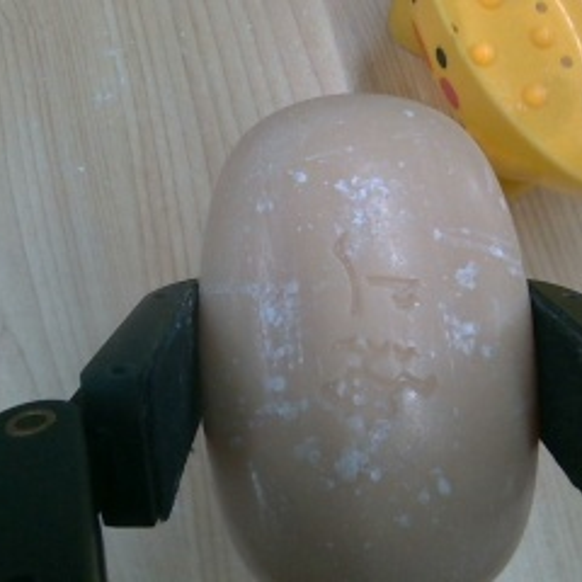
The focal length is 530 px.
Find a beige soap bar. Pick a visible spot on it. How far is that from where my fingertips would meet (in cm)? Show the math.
Where the fingertips would meet: pixel (360, 321), depth ≈ 11.2 cm
Beige soap bar: pixel (367, 362), depth ≈ 6.8 cm
Ahead = object depth - fingertip depth = 6.8 - 11.2 = -4.4 cm
Right of the fingertips ≈ -0.3 cm
Down from the fingertips ≈ 0.3 cm
Distance = √(ahead² + right² + down²) = √((-4.4)² + (-0.3)² + 0.3²) = 4.4 cm
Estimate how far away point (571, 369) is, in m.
0.076
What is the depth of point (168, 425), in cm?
7.2
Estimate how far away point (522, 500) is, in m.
0.076
